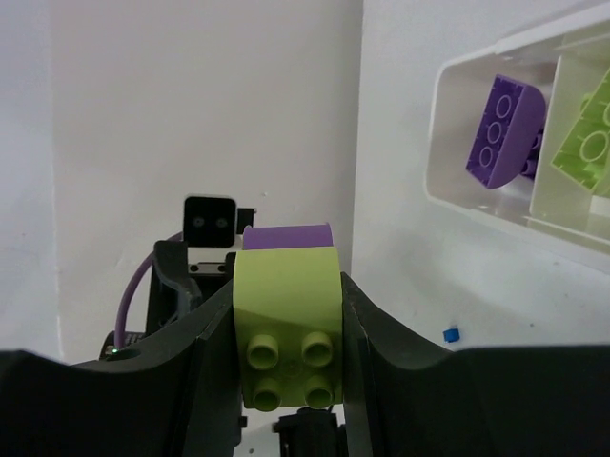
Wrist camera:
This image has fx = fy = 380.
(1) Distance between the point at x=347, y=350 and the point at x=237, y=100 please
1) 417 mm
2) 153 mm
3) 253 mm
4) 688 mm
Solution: 4)
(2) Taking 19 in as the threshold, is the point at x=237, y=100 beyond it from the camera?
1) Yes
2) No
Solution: 1)
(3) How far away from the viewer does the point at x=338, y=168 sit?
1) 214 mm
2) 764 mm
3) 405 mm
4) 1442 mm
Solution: 2)
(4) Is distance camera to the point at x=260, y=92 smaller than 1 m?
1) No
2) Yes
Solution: 2)
